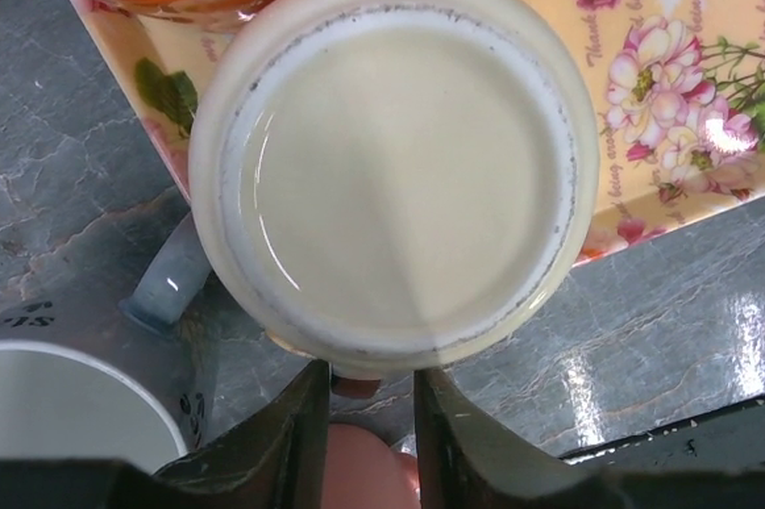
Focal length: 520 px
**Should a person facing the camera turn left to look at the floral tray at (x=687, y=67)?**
yes

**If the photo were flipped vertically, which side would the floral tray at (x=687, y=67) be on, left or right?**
right

